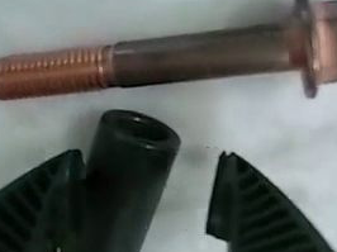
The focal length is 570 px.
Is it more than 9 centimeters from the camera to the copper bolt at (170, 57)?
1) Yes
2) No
1
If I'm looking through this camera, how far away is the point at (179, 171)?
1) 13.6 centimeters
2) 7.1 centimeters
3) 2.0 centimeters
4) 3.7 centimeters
1
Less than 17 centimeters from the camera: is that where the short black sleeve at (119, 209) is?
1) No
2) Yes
2
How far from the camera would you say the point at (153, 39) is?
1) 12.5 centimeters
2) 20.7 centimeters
1
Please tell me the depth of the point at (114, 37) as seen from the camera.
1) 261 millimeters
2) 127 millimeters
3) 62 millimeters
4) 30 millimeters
2
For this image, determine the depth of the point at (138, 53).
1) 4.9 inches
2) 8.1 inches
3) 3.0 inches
1
